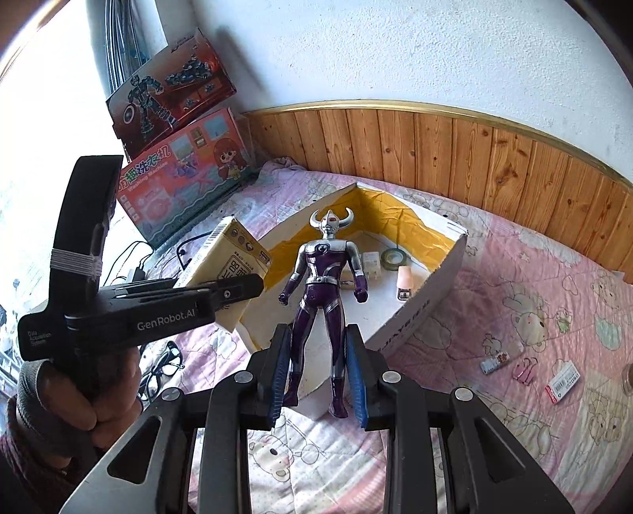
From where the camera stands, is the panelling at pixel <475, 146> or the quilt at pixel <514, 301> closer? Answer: the quilt
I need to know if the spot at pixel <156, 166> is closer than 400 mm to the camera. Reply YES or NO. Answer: NO
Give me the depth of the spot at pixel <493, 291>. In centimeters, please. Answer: approx. 31.7 cm
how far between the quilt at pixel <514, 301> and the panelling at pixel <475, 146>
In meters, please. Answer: approx. 0.296 m
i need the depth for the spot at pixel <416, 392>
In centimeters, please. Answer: approx. 6.7 cm
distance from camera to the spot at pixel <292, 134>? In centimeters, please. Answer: approx. 61.6 cm
